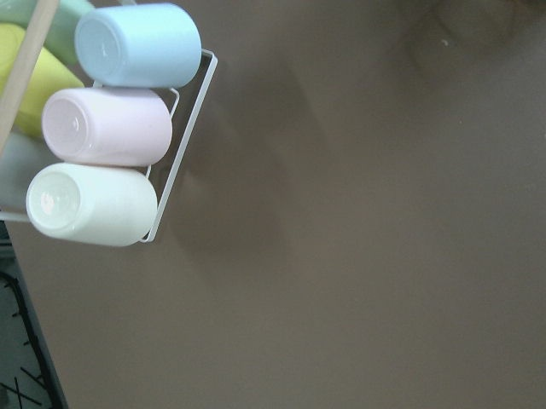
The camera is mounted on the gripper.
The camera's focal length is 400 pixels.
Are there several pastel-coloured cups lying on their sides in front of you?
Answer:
Yes, several pastel cups are lying on their sides.
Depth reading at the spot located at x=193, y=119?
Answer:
That's 41.5 cm.
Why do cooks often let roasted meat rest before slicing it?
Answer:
Resting helps the meat keep more of its juices when it is cut.
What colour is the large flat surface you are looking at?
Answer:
Greyish brown.
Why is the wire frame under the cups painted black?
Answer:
It's white, not black.
